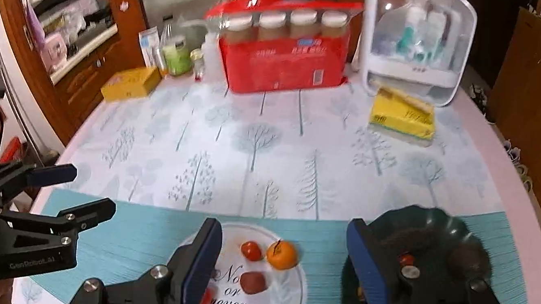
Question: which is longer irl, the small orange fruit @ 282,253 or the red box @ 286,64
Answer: red box

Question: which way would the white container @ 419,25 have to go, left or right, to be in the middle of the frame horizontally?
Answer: left

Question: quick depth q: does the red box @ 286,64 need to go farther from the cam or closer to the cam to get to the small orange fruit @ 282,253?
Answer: closer

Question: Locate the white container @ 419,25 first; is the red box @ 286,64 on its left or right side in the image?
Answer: left

